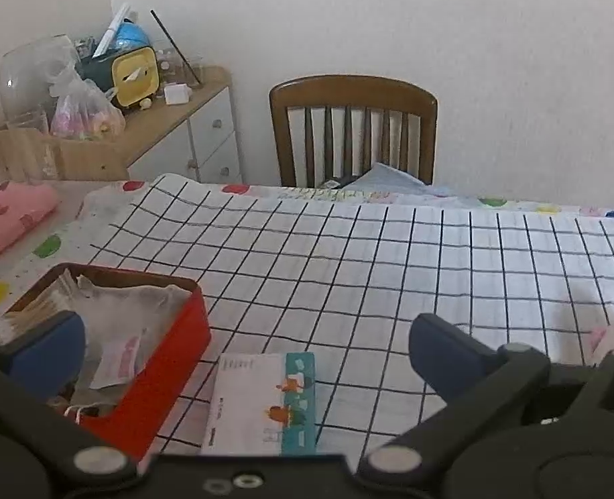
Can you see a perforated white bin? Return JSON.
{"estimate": false}
Please tell me the depth of the surface at (306, 80) as seen from the camera. (in cm) Return JSON.
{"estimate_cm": 122.8}
Compute the depth of the packet at (268, 401) in camera coordinates. (in cm) Return JSON.
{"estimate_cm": 38.7}
Give a pixel on the cluttered sideboard, and its distance along the optical axis in cm. Return JSON.
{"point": [154, 125], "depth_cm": 101.8}
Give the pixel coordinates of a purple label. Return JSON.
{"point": null}
